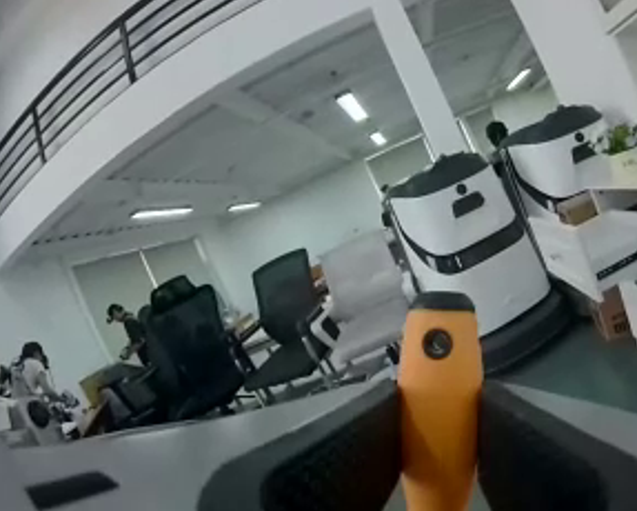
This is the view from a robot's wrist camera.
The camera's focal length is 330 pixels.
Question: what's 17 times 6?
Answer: 102

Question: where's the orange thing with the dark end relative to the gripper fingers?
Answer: It is held between the two black gripper fingers.

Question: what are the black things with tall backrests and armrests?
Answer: office chairs

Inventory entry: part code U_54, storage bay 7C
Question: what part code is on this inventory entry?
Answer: The part code is U_54.

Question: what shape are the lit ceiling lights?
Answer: long, thin rectangles

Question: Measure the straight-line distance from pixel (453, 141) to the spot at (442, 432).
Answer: Just about 2.30 meters.

